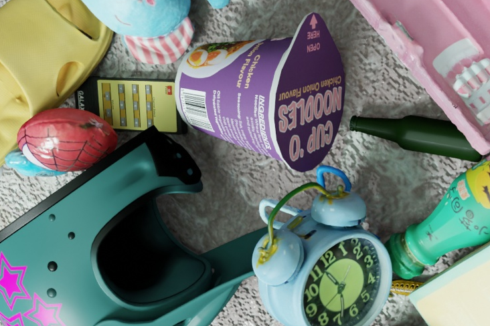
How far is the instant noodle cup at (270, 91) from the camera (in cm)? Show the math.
Edges: (175, 91), (345, 91)
Physical size ~ 15.5 cm
Size in the image = 345 - 175 = 170 px
Focal length ~ 610 px
Distance = focal length * physical size / size in the image = 610 * 15.5 / 170 = 55.6 cm
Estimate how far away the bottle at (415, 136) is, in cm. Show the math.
Edges: (349, 128), (476, 151)
Physical size ~ 11.7 cm
Size in the image = sqrt((476 - 349)**2 + (151 - 128)**2) = 129 px
Distance = focal length * physical size / size in the image = 610 * 11.7 / 129 = 55.3 cm
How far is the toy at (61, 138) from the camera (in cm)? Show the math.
Edges: (10, 152), (114, 149)
Physical size ~ 11.1 cm
Size in the image = sqrt((114 - 10)**2 + (152 - 149)**2) = 104 px
Distance = focal length * physical size / size in the image = 610 * 11.1 / 104 = 65.1 cm
